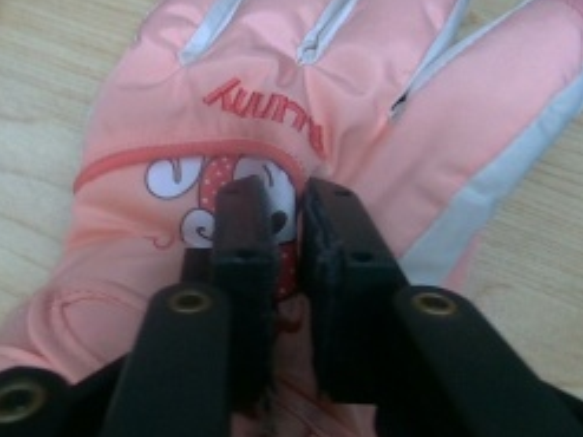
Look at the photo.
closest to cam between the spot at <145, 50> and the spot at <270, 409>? spot at <270, 409>
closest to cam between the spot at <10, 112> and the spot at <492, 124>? spot at <492, 124>
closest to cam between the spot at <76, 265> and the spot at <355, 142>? spot at <76, 265>
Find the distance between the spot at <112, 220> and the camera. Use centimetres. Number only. 9.5
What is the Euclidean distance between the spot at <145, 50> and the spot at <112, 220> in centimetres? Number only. 4.2
